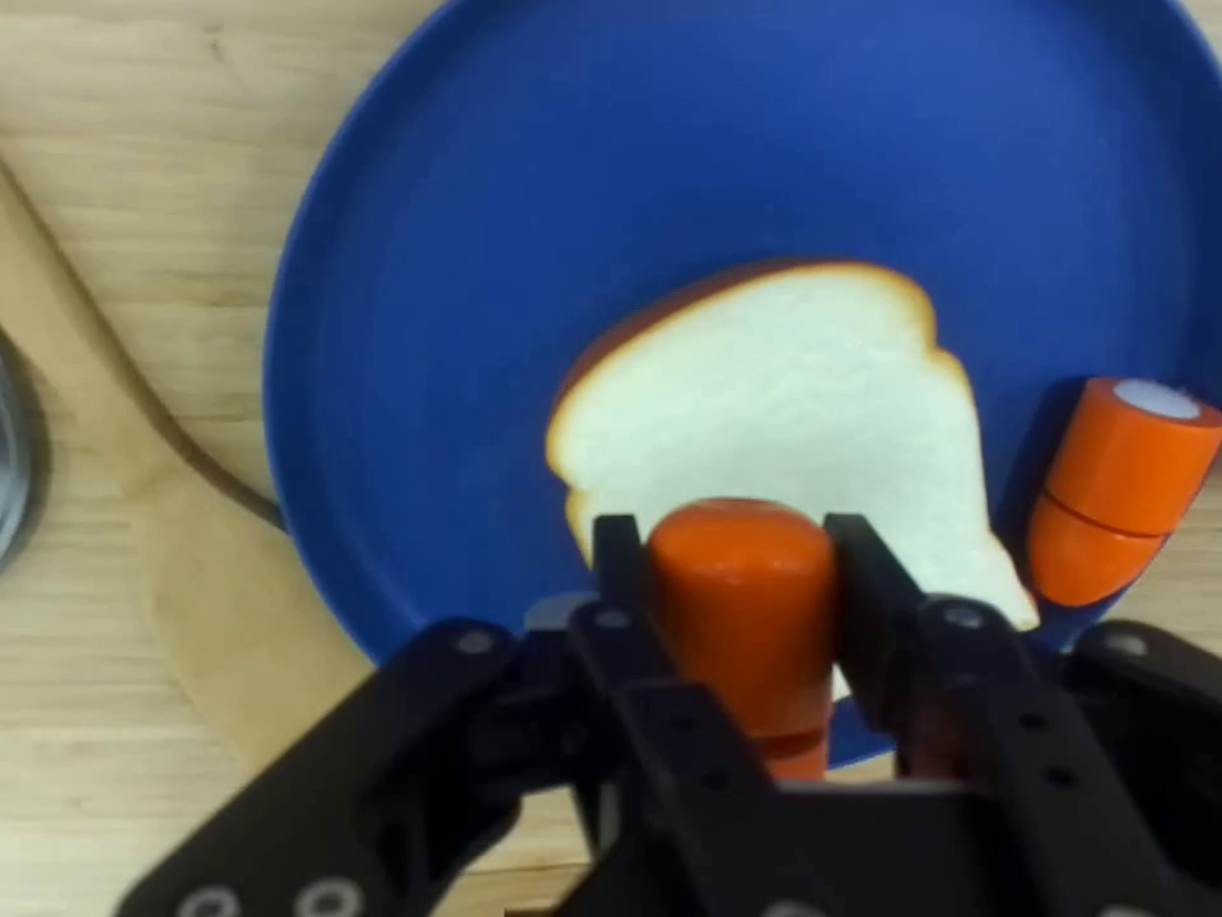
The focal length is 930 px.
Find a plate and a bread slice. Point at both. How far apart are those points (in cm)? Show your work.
Plate: pixel (596, 148), depth ≈ 22.0 cm
Bread slice: pixel (777, 390), depth ≈ 23.0 cm
Gap in the image plane ≈ 7.2 cm
Depth gap = 23.0 - 22.0 = 1.0 cm
Straight-line distance = √(gap in the image plane² + depth gap²) = √(7.2² + 1.0²) = 7.3 cm
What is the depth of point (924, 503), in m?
0.246
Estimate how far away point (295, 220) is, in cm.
20.7
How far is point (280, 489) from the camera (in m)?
0.234
